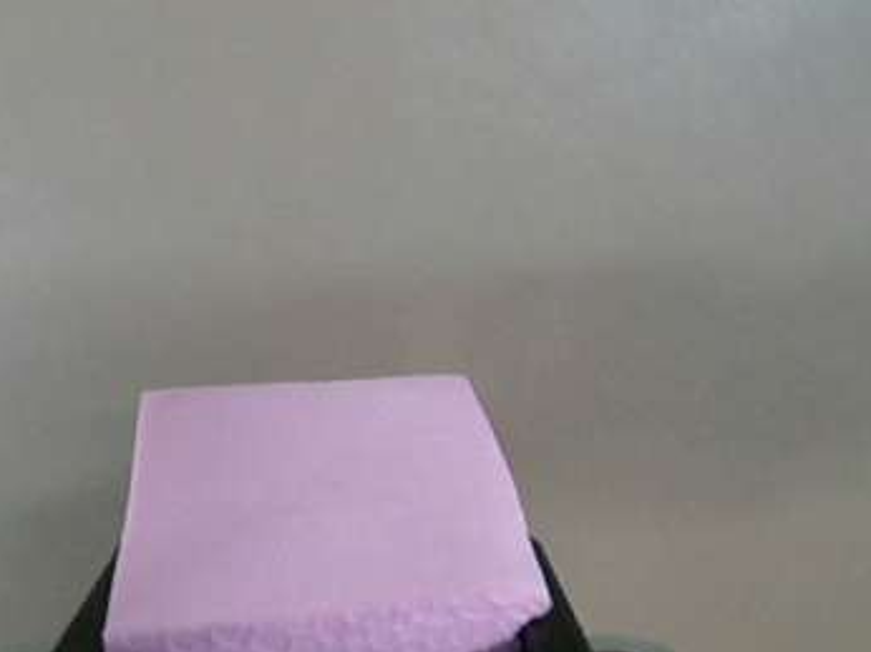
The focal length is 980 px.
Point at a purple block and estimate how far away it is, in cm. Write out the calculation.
Position in the image: (328, 582)
Edge pixels: (112, 600), (547, 600)
Apparent size = 547 − 112 = 435 px
True size ≈ 5.7 cm
Depth = focal length × true size ÷ apparent size = 980 × 5.7 ÷ 435 = 12.8 cm
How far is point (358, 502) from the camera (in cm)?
14.0
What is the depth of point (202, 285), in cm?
27.8
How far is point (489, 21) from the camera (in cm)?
27.0
